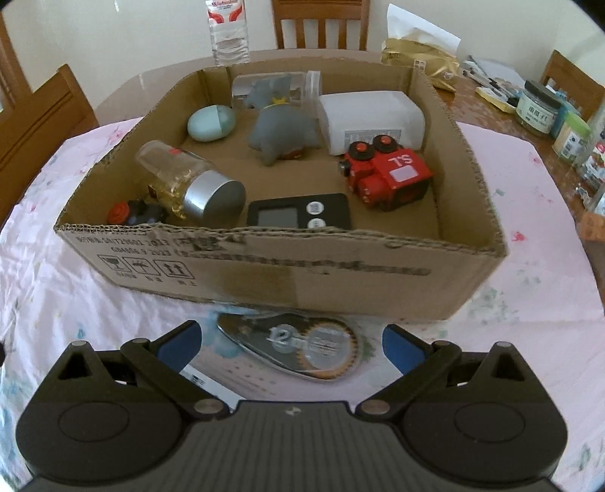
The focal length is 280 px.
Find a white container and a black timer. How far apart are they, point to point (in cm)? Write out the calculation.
White container: pixel (349, 117), depth ≈ 19.9 cm
Black timer: pixel (314, 210), depth ≈ 18.3 cm
Offset across the image ≈ 8.6 cm
Depth offset = 19.9 - 18.3 = 1.6 cm
Total distance = √(offset across the image² + depth offset²) = √(8.6² + 1.6²) = 8.7 cm
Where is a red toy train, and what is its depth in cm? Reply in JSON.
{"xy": [387, 175], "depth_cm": 17.0}
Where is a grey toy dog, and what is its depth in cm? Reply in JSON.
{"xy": [282, 132], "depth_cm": 20.7}
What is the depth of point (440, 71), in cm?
32.3
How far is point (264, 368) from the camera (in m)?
0.157
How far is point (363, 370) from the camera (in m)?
0.152
